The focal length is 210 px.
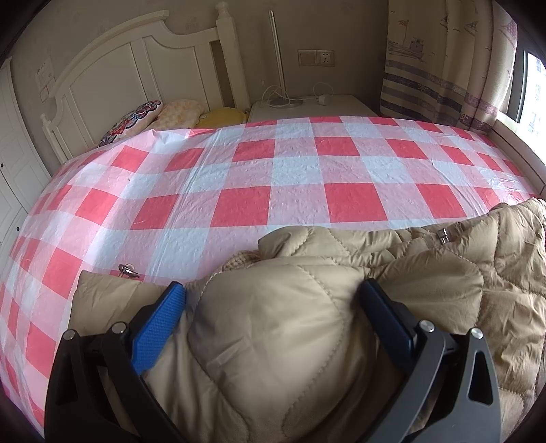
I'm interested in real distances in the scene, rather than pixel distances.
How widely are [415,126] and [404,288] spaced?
13.94 inches

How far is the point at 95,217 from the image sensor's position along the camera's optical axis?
0.206m

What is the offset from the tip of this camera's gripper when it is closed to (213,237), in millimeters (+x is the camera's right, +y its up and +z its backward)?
(-53, 23, -54)

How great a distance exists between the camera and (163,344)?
0.252 feet

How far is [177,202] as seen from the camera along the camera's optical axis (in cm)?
22.3

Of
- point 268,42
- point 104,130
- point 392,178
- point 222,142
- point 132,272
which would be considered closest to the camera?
point 132,272

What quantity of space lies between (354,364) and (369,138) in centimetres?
29.0

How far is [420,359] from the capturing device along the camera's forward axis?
0.148ft

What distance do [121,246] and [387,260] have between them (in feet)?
0.827

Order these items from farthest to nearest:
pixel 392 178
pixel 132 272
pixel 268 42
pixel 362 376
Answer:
pixel 268 42, pixel 392 178, pixel 132 272, pixel 362 376

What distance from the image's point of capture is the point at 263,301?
8.7 cm

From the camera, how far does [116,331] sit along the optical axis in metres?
0.059

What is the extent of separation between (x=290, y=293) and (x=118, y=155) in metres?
0.362

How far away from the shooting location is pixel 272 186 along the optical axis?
219 millimetres

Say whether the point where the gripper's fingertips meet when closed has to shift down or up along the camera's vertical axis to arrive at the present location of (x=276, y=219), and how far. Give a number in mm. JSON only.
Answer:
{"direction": "up", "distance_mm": 39}

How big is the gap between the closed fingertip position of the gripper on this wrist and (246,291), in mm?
42

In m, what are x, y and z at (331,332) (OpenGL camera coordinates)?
(0.027, -0.050, -0.086)

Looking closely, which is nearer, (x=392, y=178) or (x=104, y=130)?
(x=392, y=178)

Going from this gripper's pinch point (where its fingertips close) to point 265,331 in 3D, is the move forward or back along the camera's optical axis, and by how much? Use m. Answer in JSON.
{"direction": "back", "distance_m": 0.051}

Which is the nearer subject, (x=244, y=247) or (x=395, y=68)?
(x=244, y=247)

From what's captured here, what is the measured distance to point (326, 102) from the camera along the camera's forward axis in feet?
2.453

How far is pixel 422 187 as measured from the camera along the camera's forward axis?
19.4cm

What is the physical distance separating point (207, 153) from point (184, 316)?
0.804ft

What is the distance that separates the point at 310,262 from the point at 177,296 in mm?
74

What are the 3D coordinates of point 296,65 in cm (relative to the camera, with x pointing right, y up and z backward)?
(10.7, 70.6, -74.2)

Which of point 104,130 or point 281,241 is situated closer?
point 281,241

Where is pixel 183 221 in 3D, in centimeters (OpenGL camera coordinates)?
(-9.1, 0.2, -20.2)
